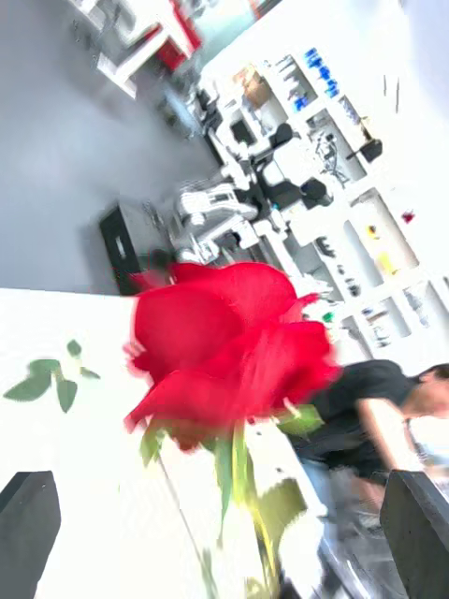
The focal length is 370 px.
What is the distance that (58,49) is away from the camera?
3021 millimetres

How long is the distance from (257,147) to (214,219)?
0.518 metres

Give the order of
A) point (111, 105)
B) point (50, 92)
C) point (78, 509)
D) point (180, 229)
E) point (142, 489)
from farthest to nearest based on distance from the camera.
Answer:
point (111, 105) > point (50, 92) > point (180, 229) > point (142, 489) > point (78, 509)

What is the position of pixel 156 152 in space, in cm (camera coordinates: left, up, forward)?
(69.8, 156.8, 387.8)

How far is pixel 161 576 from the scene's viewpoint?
0.487m

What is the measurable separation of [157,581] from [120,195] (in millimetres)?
2583

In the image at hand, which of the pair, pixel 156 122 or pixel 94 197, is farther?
pixel 156 122

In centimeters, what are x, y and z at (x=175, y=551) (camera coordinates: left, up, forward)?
(6.8, -36.7, 52.8)

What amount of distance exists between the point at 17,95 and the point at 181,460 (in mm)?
2475

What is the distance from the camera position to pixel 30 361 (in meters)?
0.478

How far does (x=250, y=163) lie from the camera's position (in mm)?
2192

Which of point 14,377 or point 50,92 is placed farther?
point 50,92

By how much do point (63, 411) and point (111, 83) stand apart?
4.098 m

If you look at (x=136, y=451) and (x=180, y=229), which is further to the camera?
(x=180, y=229)

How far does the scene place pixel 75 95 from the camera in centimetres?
286.5

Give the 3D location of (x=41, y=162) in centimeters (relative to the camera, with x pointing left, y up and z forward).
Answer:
(103.2, 78.6, 207.7)

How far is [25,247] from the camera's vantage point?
5.462 feet

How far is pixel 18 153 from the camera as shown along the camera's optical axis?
194.3 cm

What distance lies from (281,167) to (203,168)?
11.294ft

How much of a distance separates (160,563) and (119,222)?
190.1 centimetres

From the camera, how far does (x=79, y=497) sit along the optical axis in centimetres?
44.4

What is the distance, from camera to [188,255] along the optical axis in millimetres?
2278

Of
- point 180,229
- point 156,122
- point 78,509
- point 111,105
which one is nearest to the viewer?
point 78,509
